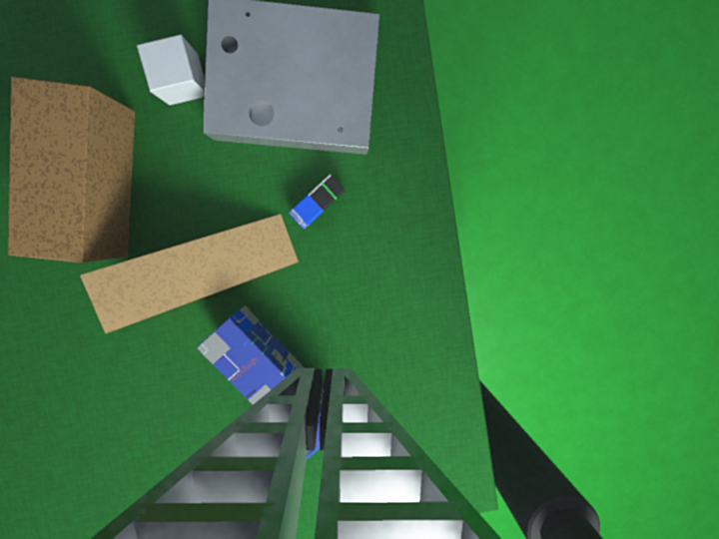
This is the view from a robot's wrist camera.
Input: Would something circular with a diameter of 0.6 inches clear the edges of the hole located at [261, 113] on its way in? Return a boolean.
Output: true
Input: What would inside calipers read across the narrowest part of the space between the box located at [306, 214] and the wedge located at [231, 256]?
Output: about 0.4 inches
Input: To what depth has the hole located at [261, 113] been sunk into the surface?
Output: about 0.4 inches
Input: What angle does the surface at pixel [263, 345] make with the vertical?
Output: about 1°
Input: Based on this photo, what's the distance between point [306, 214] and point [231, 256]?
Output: about 3.5 inches
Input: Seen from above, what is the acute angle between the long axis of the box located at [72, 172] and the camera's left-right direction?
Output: about 84°
